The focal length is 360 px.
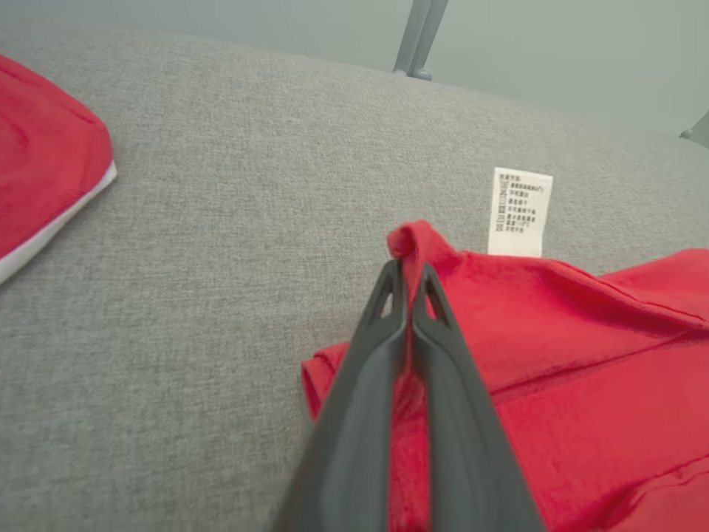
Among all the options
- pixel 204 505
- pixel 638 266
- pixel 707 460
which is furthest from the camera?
pixel 638 266

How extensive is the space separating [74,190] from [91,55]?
0.429ft

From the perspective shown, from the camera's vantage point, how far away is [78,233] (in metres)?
0.138

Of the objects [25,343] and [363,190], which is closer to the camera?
[25,343]

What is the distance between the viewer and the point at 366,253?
16.2 centimetres

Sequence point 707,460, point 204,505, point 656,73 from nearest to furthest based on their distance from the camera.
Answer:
1. point 204,505
2. point 707,460
3. point 656,73

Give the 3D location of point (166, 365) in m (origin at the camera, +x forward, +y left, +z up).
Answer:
(0.119, 0.058, -0.031)

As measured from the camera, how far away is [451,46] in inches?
23.66

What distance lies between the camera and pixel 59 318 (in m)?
0.120

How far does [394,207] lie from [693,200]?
32.2 centimetres

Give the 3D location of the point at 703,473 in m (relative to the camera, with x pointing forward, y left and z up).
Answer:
(0.132, -0.146, -0.088)

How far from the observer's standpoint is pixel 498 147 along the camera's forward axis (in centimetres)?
25.4

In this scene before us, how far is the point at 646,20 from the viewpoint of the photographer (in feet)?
2.002

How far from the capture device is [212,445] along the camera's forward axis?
0.359 ft

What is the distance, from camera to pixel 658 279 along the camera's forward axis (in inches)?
7.45

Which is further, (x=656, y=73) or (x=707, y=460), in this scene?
(x=656, y=73)

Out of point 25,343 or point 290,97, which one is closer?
point 25,343

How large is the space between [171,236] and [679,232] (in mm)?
336

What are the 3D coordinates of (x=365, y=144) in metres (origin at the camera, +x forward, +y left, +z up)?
(0.214, -0.007, 0.073)

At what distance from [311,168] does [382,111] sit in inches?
3.61

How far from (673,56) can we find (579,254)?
2.883 feet

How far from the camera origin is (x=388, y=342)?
7.4cm

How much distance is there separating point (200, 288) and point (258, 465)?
0.063 meters
